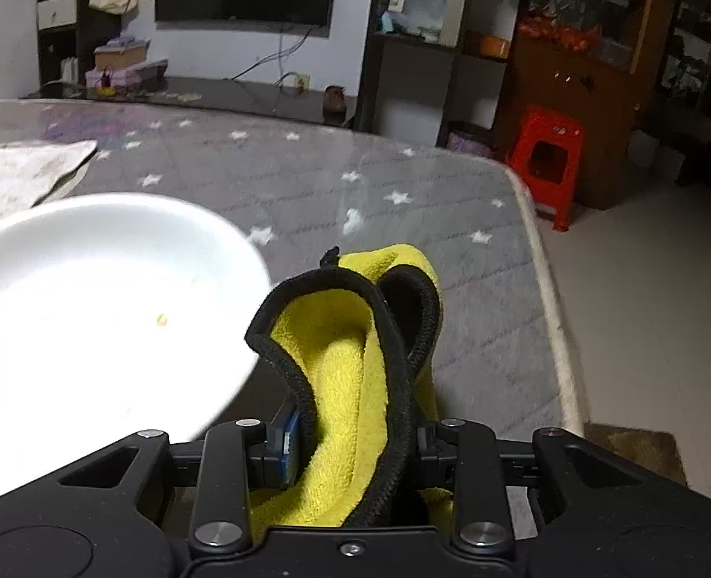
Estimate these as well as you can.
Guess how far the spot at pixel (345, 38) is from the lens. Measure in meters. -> 2.04
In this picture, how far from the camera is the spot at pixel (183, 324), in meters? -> 0.23
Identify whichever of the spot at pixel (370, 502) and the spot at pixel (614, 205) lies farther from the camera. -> spot at pixel (614, 205)
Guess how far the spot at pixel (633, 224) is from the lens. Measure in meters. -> 2.24
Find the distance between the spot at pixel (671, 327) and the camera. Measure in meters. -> 1.49
